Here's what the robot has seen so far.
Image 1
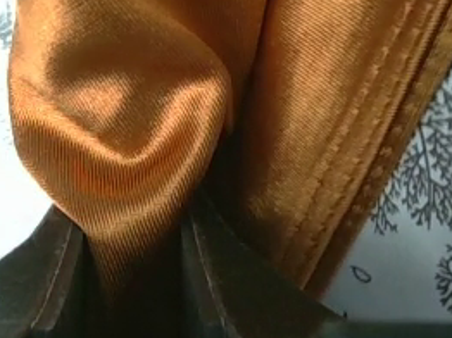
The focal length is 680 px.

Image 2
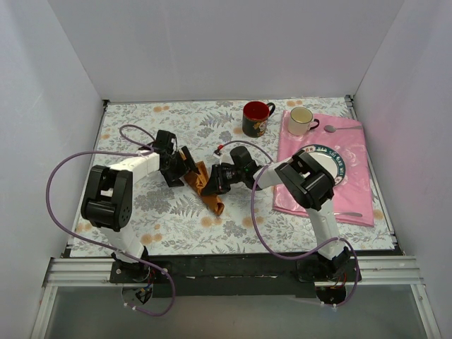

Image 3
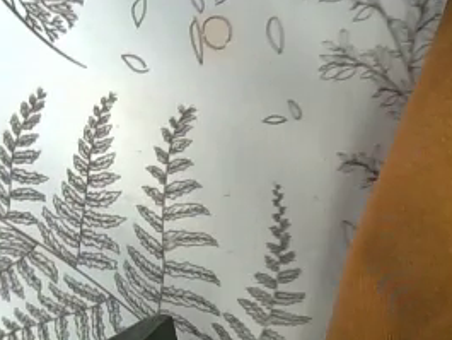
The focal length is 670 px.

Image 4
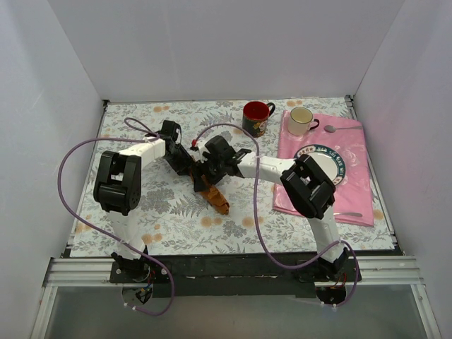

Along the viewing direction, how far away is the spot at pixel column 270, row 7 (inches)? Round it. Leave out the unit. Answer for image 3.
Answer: 6
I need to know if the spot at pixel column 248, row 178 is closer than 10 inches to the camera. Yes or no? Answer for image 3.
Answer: yes
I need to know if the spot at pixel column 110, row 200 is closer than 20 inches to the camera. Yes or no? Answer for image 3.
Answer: yes
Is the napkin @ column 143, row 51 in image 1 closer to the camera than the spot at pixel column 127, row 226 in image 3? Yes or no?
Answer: yes
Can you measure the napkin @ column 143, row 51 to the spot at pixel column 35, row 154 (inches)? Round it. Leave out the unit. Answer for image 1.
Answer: 1
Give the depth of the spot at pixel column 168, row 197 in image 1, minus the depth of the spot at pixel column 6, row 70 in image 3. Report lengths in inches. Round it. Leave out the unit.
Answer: -3
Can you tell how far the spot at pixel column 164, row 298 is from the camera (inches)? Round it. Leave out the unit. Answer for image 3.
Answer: 7
